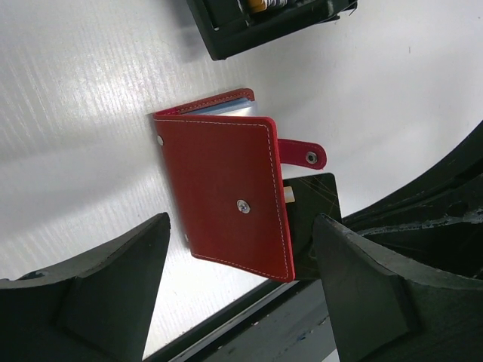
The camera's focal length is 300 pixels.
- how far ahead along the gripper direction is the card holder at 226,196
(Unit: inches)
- Something like 1.0 inches.
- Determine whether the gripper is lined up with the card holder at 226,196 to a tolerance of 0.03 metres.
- Yes
